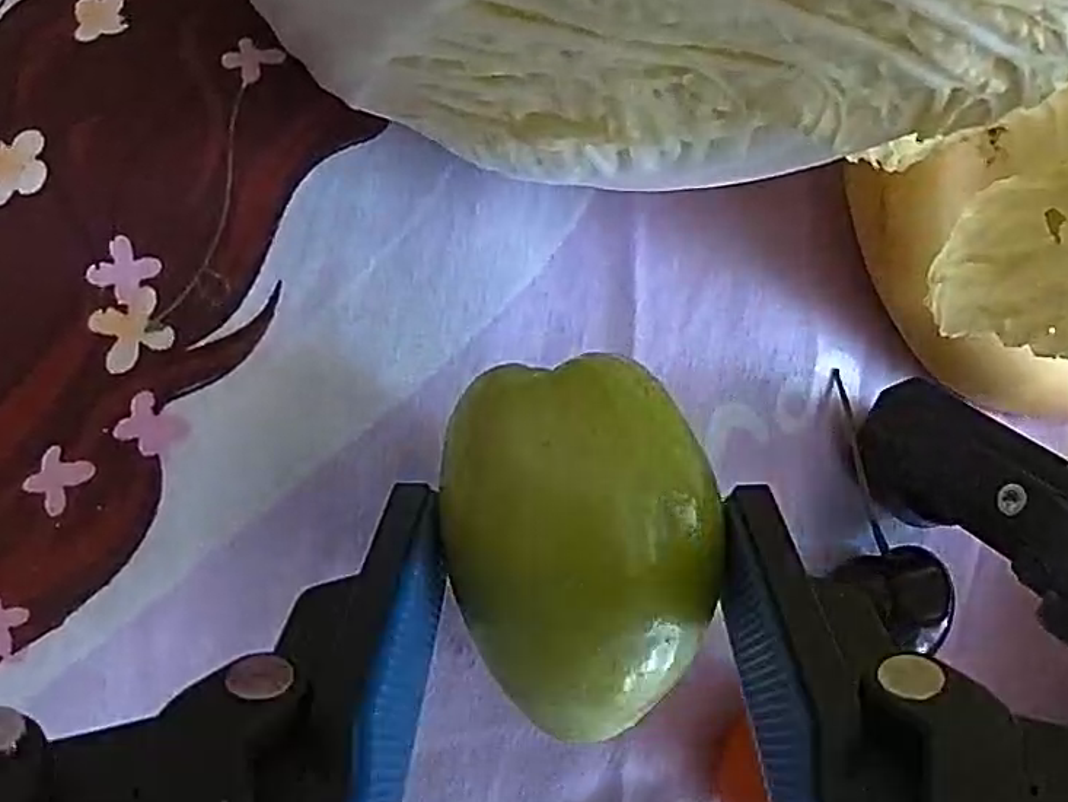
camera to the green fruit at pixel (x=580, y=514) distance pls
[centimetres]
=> 10.3 centimetres
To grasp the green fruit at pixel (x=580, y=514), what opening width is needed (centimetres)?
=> 3.6 centimetres
